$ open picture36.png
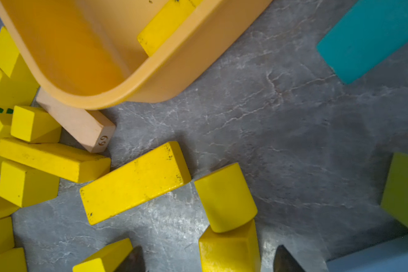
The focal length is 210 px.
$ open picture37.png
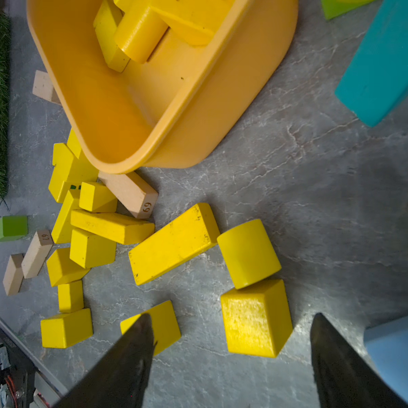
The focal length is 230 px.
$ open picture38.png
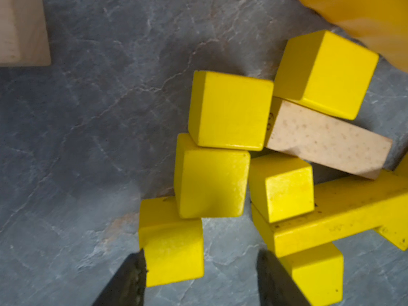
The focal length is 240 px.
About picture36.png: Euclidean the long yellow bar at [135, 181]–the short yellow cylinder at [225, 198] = 0.071 metres
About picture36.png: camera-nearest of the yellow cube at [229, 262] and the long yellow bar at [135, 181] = The yellow cube
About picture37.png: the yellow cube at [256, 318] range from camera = 0.121 metres
